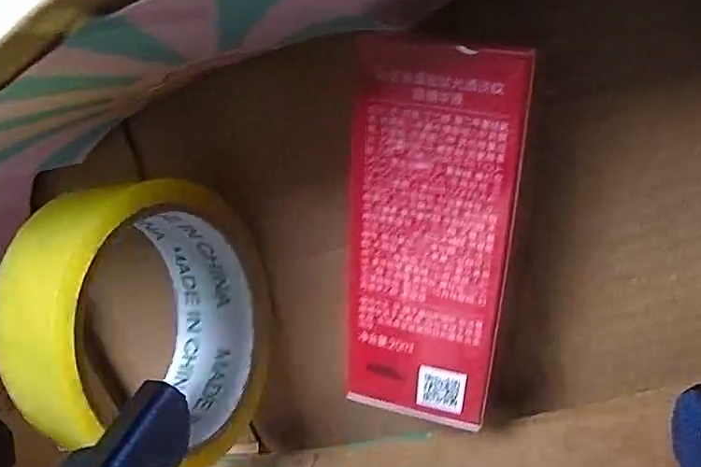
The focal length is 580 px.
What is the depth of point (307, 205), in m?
0.179
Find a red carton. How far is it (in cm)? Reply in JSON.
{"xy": [436, 222], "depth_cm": 13.1}
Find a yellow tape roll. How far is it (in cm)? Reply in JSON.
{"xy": [51, 297], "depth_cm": 12.0}
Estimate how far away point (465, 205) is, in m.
0.128
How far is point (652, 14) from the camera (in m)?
0.133
